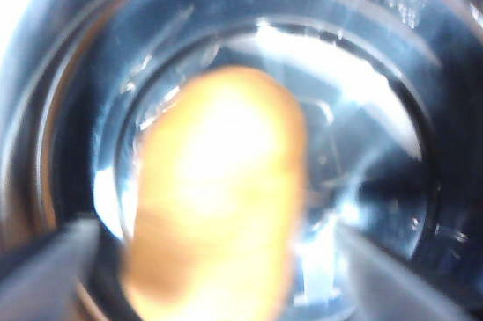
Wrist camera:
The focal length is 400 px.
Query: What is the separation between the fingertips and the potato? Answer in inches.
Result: About 1 in
